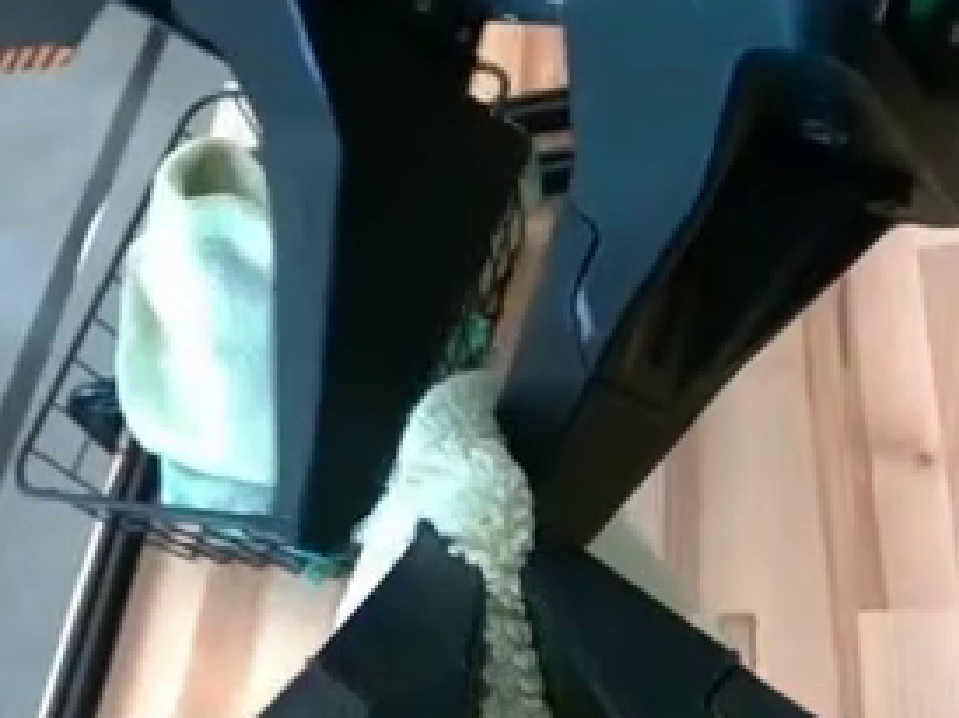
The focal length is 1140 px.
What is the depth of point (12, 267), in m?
2.396
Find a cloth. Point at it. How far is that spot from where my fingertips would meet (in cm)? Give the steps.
Where the fingertips would meet: at (493, 570), depth ~ 11.0 cm
Cloth: at (194, 366), depth ~ 59.0 cm
Ahead = object depth - fingertip depth = 59.0 - 11.0 = 48.0 cm
Right of the fingertips ~ -11.1 cm
Down from the fingertips ~ -2.2 cm
Total distance = sqrt(ahead**2 + right**2 + down**2) = sqrt(48.0**2 + (-11.1)**2 + (-2.2)**2) = 49.3 cm
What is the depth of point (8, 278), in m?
2.386
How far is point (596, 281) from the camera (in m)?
0.125
